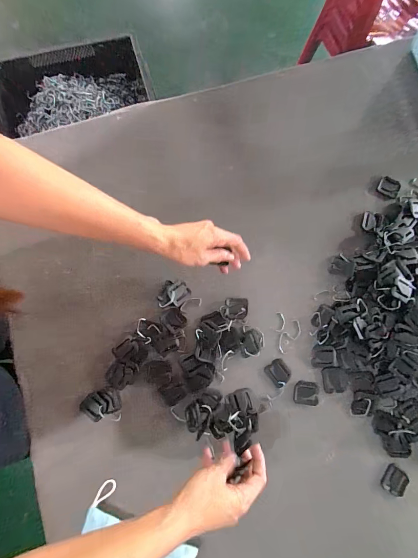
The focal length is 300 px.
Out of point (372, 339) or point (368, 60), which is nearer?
point (372, 339)

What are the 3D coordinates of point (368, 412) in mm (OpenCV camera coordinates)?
(252, 210, 473)

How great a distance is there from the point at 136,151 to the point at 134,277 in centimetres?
22.5

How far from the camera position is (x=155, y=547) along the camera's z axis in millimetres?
274

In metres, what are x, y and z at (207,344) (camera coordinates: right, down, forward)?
(-0.003, 0.105, 0.482)

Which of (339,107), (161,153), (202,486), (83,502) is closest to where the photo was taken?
(202,486)

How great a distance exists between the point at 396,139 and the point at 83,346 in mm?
707

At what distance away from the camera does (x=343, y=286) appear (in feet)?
1.683

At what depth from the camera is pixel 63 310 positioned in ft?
1.664

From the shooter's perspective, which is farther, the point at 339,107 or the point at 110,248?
the point at 339,107

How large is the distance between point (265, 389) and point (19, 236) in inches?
18.33

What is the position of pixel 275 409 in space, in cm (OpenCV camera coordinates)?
(10.8, 21.0, 48.4)

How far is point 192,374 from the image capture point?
476mm

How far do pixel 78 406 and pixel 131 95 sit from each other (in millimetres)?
693

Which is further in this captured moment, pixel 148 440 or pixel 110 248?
pixel 110 248

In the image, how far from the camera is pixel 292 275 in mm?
528

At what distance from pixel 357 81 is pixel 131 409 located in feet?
2.475

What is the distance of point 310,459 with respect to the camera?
1.542 ft

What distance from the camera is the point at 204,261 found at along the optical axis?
397 millimetres

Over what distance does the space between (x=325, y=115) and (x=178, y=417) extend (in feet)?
2.032

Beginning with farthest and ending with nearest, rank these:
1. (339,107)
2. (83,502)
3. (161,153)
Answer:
1. (339,107)
2. (161,153)
3. (83,502)

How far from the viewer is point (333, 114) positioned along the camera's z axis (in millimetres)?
594

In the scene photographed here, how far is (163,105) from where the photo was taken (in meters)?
0.565
